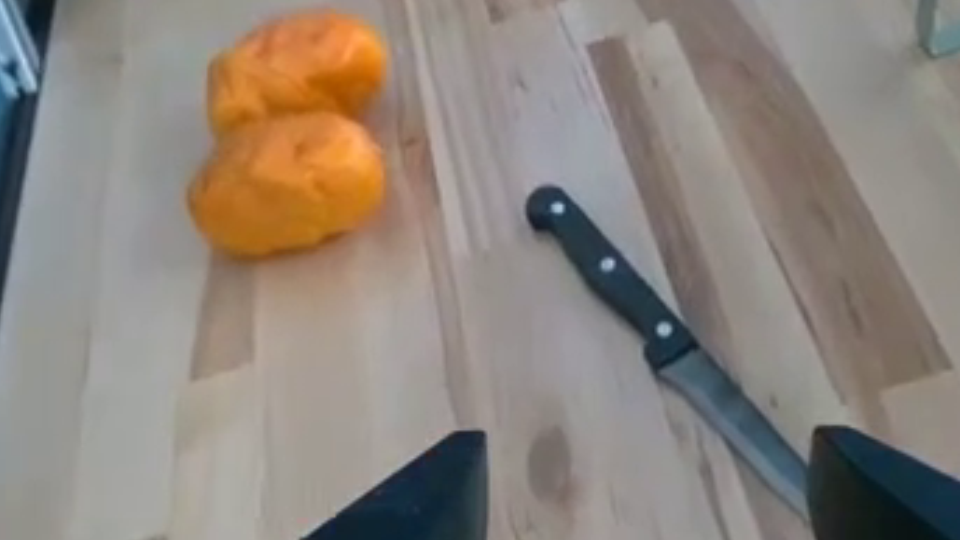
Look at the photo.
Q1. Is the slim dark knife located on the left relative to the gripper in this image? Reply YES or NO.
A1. NO

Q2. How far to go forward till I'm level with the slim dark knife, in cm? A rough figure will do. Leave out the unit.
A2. 22

